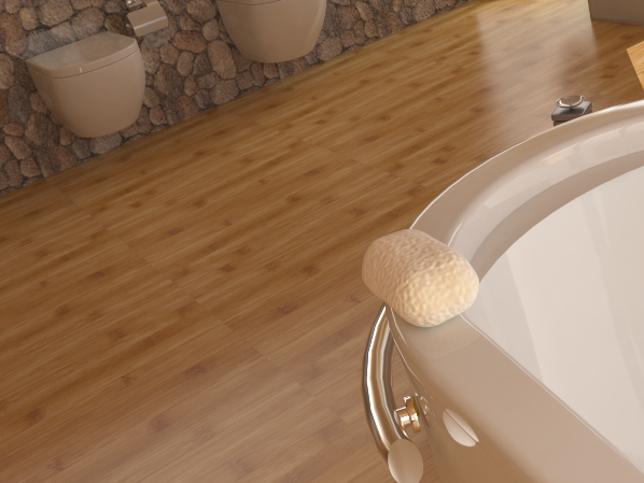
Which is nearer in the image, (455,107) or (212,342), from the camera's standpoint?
(212,342)

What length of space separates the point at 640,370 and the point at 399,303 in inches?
25.9

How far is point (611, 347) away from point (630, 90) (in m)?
2.10

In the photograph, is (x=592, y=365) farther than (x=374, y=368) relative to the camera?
Yes

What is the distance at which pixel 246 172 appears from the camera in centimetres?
367

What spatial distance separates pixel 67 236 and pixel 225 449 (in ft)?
5.39

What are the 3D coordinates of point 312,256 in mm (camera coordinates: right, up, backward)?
(-26, -45, -2895)

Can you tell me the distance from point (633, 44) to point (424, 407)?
3112 millimetres

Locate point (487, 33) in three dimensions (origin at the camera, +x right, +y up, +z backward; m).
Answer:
(0.79, 0.99, -4.48)

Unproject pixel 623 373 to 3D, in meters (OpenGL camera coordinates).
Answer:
(0.49, -0.22, -1.53)

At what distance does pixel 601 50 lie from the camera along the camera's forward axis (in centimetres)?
385

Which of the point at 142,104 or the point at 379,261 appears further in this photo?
the point at 142,104

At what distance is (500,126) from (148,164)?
1.52m

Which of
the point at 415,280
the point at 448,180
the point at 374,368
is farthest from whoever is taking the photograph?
the point at 448,180

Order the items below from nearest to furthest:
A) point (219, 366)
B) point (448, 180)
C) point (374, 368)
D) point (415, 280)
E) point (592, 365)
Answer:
point (415, 280) → point (374, 368) → point (592, 365) → point (219, 366) → point (448, 180)

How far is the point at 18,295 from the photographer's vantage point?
3.22 metres

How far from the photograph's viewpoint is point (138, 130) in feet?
14.3

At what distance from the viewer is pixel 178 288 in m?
2.95

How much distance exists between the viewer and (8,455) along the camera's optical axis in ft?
7.87

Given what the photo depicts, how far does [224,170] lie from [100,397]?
1.42 meters

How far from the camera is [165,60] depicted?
4.34 m

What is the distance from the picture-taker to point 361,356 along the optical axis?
7.70 feet

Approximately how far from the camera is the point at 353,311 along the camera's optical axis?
2.54m
